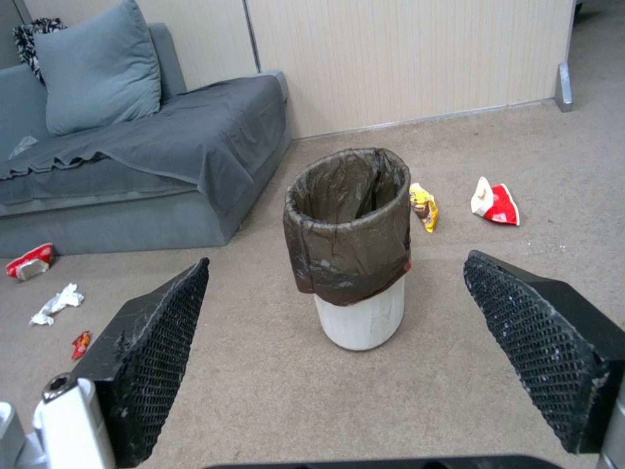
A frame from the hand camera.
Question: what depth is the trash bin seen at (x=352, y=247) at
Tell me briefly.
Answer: Its depth is about 0.552 m.

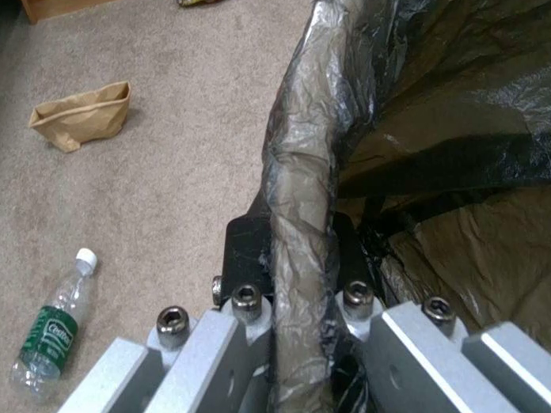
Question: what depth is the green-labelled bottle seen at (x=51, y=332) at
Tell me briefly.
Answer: Its depth is about 0.507 m.

